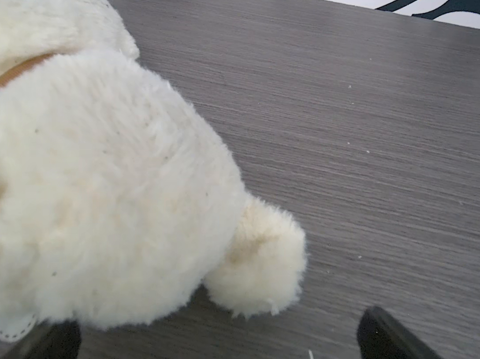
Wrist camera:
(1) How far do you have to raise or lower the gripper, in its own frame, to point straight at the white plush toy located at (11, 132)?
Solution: 5.4 centimetres up
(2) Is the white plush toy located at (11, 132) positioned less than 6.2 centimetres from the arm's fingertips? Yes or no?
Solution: no
